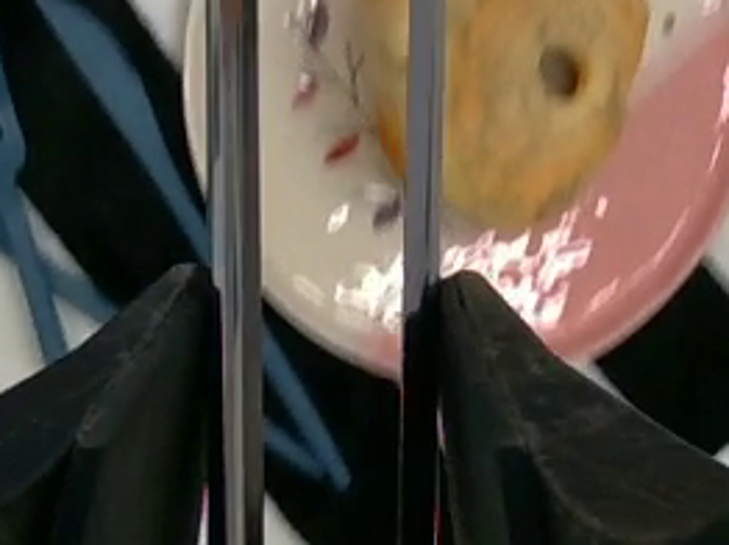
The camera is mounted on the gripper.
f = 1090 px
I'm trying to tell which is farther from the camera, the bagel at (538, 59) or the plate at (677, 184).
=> The plate.
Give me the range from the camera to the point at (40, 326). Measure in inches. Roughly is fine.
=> 13 inches.
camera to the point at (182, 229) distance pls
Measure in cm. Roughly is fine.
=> 35 centimetres.
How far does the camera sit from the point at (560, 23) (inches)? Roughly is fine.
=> 13 inches.
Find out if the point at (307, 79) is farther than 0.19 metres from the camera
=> Yes.
